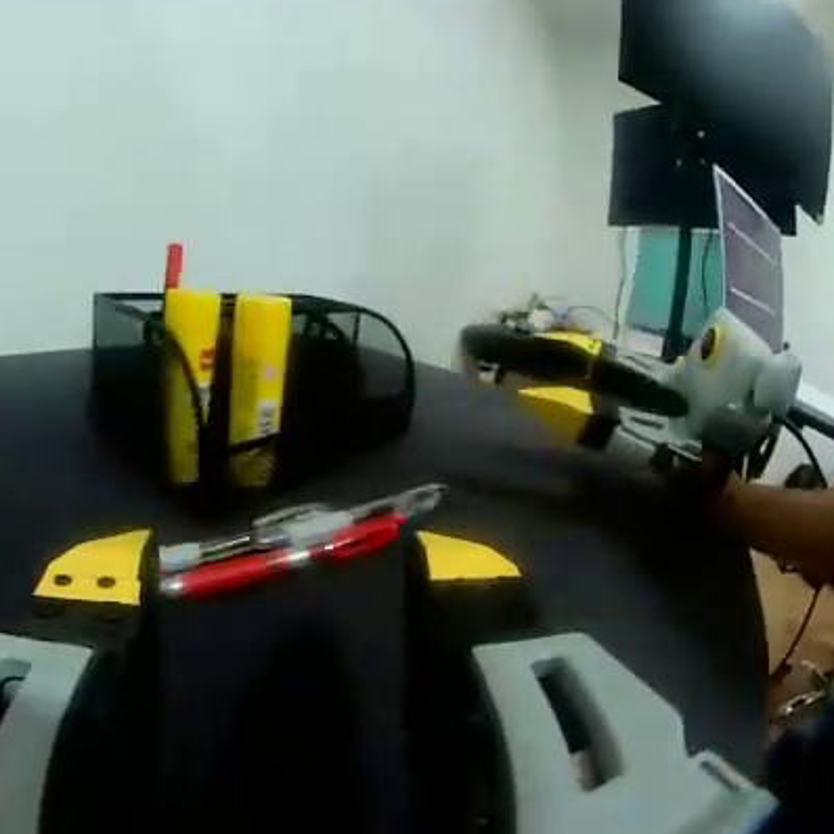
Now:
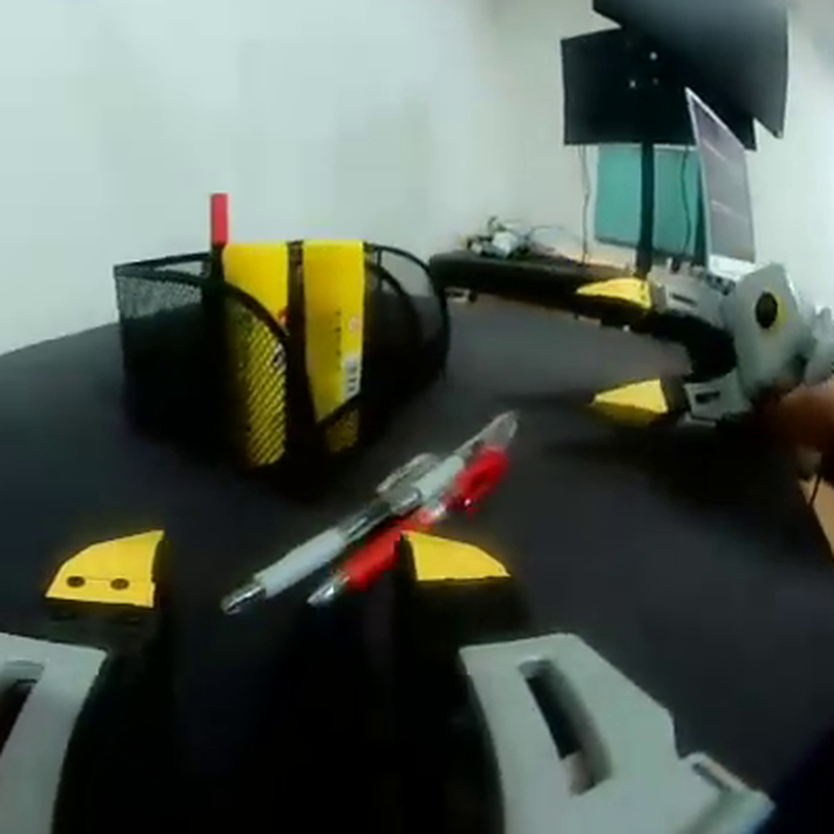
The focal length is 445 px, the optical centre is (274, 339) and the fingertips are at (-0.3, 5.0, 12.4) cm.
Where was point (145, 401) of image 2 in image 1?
[105, 418]
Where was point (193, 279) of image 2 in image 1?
[142, 315]
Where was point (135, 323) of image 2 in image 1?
[102, 349]
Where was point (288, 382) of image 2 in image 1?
[200, 417]
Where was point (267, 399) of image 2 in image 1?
[183, 428]
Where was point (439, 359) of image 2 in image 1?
[403, 415]
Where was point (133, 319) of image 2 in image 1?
[101, 345]
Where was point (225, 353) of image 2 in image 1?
[160, 384]
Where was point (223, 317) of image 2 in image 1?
[160, 352]
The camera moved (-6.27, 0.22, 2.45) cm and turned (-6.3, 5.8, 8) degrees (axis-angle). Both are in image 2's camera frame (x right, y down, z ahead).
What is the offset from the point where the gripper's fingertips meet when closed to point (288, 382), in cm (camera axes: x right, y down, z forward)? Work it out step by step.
In image 1: (200, 417)
Lens distortion: small
With the camera's turn undone = (200, 417) rotated by (6.3, -5.8, -8) degrees = (163, 381)
Shift in x = 163 - 288 = -125 px
Pixels from centre = 163 - 274 = -111 px
Depth = (focal length * move right - pixels from centre * move ahead) / shift = (445 * (-6.27) - (-111) * 2.45) / (-125) = (-2790.15 - (-271.95)) / (-125) = -2518.2 / (-125) = 20.1 cm
Right of the camera = (x - centre x) * depth / focal length = (288 - 274) * 20.1 / 445 = 0.6 cm
Down from the camera = (y - centre y) * depth / focal length = (382 - 339) * 20.1 / 445 = 1.9 cm
Offset = (right, down, depth) - fingertips = (0.6, 1.9, 20.1) - (-0.3, 5.0, 12.4) = (0.9, -3.1, 7.7) cm
Would the fingertips close on that exact spot? no
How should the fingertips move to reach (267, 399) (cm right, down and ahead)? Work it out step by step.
In image 1: (183, 428)
Lens distortion: small
With the camera's turn undone = (183, 428) rotated by (6.3, -5.8, -8) degrees = (147, 395)
Shift in x = 147 - 267 = -120 px
Pixels from centre = 147 - 274 = -127 px
Depth = (focal length * move right - pixels from centre * move ahead) / shift = (445 * (-6.27) - (-127) * 2.45) / (-120) = (-2790.15 - (-311.15)) / (-120) = -2479 / (-120) = 20.7 cm
Right of the camera = (x - centre x) * depth / focal length = (267 - 274) * 20.7 / 445 = -0.3 cm
Down from the camera = (y - centre y) * depth / focal length = (399 - 339) * 20.7 / 445 = 2.8 cm
Offset = (right, down, depth) - fingertips = (-0.3, 2.8, 20.7) - (-0.3, 5.0, 12.4) = (0.0, -2.2, 8.3) cm
Would the fingertips close on that exact spot? no
